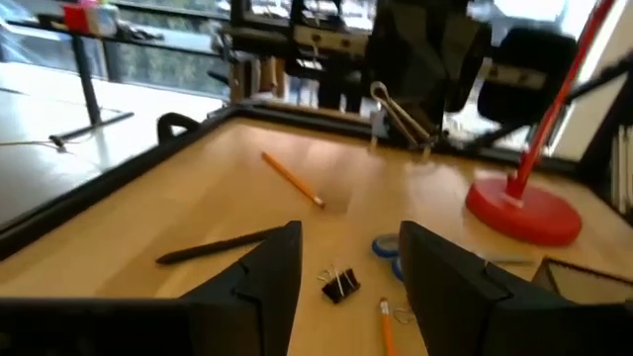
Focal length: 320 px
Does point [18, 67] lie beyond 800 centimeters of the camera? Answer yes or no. no
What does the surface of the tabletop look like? It is a light tan, wood-like surface with soft reflections and a dark edge.
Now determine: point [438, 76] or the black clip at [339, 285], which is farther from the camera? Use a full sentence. As for point [438, 76] and the black clip at [339, 285], the farther away is the black clip at [339, 285].
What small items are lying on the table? Pencils, a black pen-like item, a binder clip, scissors
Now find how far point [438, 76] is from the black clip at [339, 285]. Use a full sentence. The distance separating the black clip at [339, 285] and point [438, 76] is roughly 20.7 centimeters.
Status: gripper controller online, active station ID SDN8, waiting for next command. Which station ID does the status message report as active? The active station ID is SDN8.
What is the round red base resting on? The round red base is resting on the tan table.
